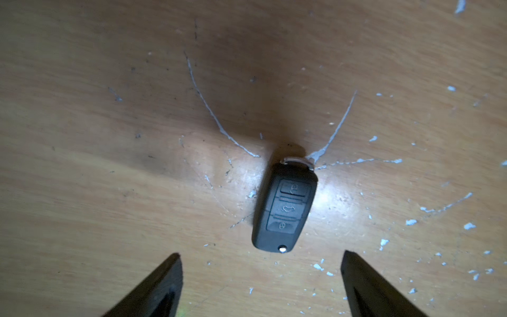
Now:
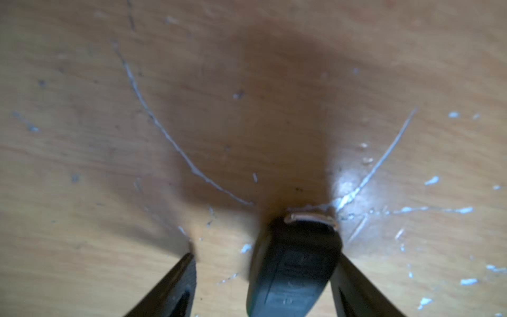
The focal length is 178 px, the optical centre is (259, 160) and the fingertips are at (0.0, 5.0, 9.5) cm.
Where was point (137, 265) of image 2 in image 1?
[169, 210]
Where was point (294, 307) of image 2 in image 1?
[287, 231]
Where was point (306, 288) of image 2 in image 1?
[295, 213]
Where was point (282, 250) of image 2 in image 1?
[279, 180]
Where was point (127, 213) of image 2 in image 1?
[170, 164]
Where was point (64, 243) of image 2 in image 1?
[116, 191]
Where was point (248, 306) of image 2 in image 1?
[253, 237]
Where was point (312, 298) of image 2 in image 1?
[299, 222]
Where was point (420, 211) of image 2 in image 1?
[369, 162]
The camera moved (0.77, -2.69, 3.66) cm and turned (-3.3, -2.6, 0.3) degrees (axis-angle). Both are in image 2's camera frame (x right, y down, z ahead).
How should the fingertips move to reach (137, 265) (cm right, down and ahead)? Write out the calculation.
Match in image 1: (169, 210)
Lens distortion: small
Without the rotation = (169, 210) rotated by (3.3, 2.6, -0.3) degrees = (180, 199)
Shift in y = 199 - 265 = -66 px
Pixels from centre = 199 - 160 = 39 px
Depth = (focal length * move down - pixels from centre * move ahead) / shift = (178 * (-2.69) - 39 * 3.66) / (-66) = (-478.82 - 142.74) / (-66) = -621.56 / (-66) = 9.4 cm
Right of the camera: about -6.5 cm
Down from the camera: about 5.2 cm
From the fingertips = (right, down, depth) - fingertips = (-6.5, 5.2, 9.4) - (0.0, 5.0, 9.5) = (-6.5, 0.2, -0.1) cm
If I closed now, would that point be between the fingertips? no
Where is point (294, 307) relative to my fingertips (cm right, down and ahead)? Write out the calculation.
Match in image 1: (287, 231)
Lens distortion: small
Without the rotation = (287, 231) rotated by (3.3, 2.6, -0.3) degrees = (295, 220)
Shift in y = 220 - 307 = -87 px
Pixels from centre = 220 - 160 = 60 px
Depth = (focal length * move down - pixels from centre * move ahead) / shift = (178 * (-2.69) - 60 * 3.66) / (-87) = (-478.82 - 219.6) / (-87) = -698.42 / (-87) = 8.0 cm
Right of the camera: about 1.6 cm
Down from the camera: about 6.2 cm
From the fingertips = (right, down, depth) - fingertips = (1.6, 6.2, 8.0) - (0.0, 5.0, 9.5) = (1.6, 1.2, -1.5) cm
If I closed now, would that point be between the fingertips? yes
